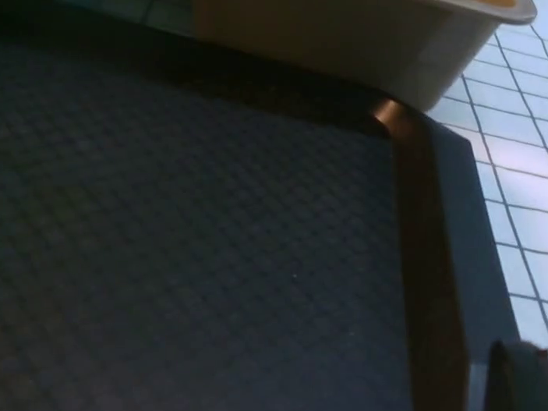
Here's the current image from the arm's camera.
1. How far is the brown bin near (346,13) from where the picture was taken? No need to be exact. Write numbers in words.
Three hundred eighty millimetres
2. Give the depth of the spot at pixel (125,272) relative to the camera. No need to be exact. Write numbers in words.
Two hundred eighty-four millimetres
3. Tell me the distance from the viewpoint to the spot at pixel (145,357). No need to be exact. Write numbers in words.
Two hundred fifty-four millimetres
